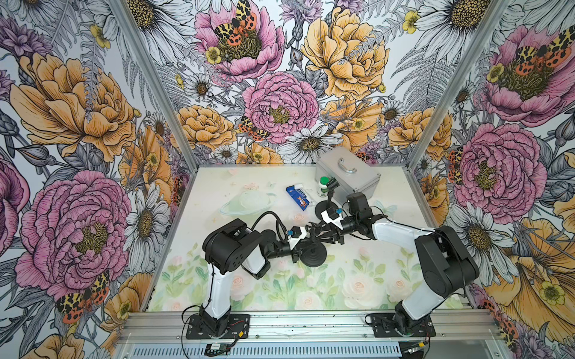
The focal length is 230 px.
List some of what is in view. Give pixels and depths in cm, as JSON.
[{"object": "aluminium base rail", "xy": [341, 327], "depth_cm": 76.8}, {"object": "blue white bandage packet", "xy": [297, 191], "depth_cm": 107.9}, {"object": "white bottle green cap", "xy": [322, 191], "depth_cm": 107.2}]
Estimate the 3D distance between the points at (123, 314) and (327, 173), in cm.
91.1
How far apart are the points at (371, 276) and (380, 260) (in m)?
0.077
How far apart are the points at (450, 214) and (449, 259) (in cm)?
57.6
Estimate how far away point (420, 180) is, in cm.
120.7
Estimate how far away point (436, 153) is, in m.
1.069
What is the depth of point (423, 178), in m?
1.181
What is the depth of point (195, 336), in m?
0.734
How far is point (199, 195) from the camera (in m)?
1.115
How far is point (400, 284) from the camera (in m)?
0.844
